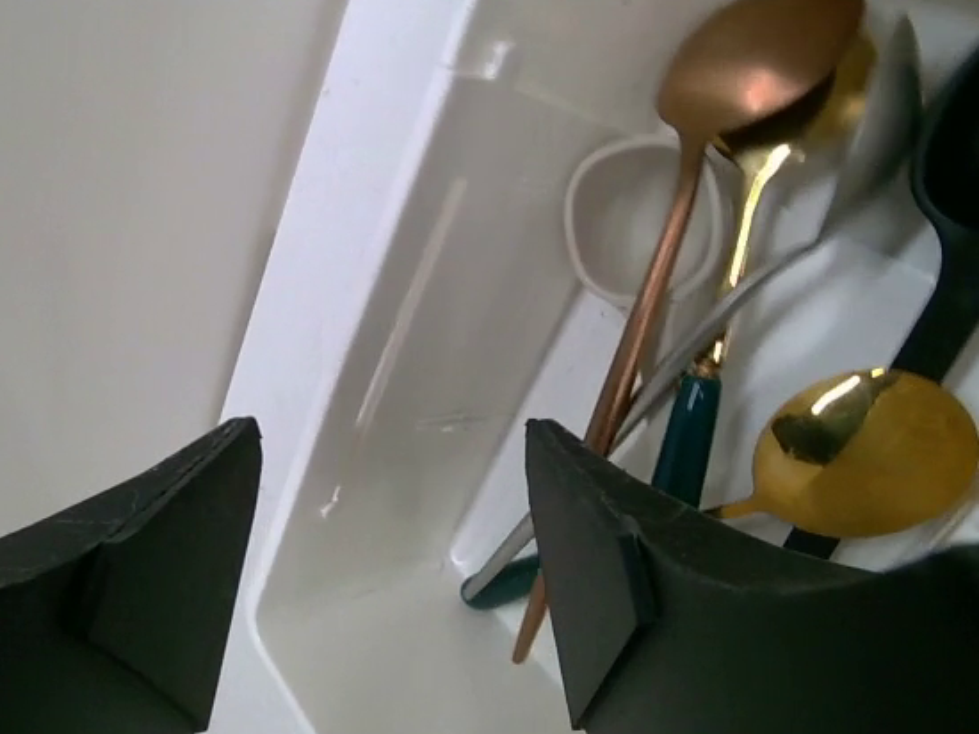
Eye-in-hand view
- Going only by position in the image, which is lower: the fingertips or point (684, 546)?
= point (684, 546)
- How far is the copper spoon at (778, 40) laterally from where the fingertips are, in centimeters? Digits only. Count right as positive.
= 9.2
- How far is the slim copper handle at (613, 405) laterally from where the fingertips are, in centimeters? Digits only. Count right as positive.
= 6.3
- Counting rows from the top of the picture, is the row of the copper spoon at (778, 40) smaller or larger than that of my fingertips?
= smaller
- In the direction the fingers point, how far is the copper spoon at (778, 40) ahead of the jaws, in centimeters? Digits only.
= 7.8
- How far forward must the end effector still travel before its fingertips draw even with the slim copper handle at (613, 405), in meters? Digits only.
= 0.034
